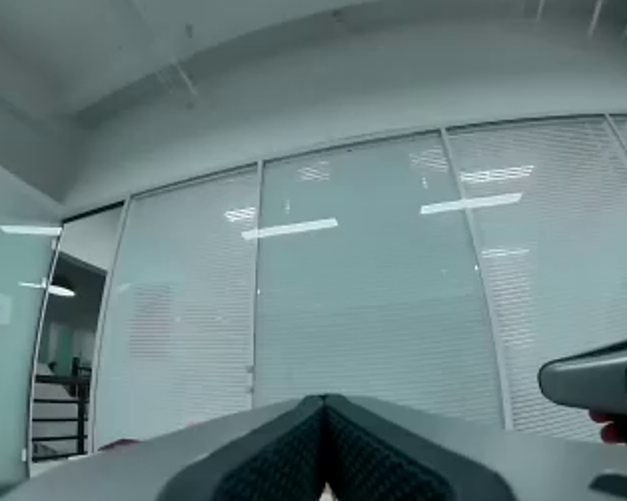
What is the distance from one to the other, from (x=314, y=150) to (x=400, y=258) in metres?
0.811

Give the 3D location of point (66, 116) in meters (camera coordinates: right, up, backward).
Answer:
(-2.464, 1.326, -2.368)

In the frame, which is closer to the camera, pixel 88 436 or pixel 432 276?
pixel 432 276

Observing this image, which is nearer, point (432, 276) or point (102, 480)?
point (102, 480)

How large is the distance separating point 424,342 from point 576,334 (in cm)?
66.8

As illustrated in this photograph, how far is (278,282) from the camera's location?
1475mm

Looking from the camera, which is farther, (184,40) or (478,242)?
(184,40)

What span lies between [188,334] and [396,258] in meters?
1.128

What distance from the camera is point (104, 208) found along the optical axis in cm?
212.5

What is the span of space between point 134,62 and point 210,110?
83.2 centimetres

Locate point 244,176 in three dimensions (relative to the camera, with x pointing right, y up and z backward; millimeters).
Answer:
(-428, 459, -1813)

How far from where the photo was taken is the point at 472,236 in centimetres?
128.7

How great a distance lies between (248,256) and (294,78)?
1.354m

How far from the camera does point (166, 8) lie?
1687 mm

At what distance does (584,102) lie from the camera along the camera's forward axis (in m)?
1.328

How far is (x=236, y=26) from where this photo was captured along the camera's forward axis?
1870mm

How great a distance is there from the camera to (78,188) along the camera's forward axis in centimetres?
231.1

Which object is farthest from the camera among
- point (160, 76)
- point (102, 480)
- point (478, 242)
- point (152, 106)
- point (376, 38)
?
point (152, 106)

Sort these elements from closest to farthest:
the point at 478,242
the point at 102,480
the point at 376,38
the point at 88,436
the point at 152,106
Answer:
the point at 102,480 < the point at 478,242 < the point at 88,436 < the point at 376,38 < the point at 152,106

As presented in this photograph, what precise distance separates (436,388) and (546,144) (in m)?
1.388

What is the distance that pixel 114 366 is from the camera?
155.2cm

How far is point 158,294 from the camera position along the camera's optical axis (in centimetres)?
165.3

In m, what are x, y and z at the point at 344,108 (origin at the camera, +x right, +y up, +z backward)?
(0.191, 0.882, -1.755)
